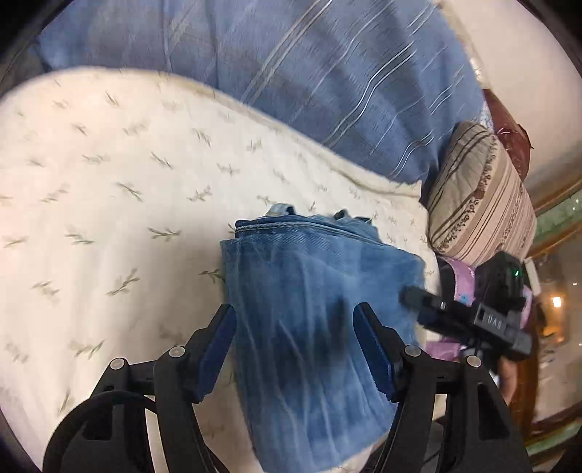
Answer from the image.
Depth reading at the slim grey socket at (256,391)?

I can't find the slim grey socket in this picture.

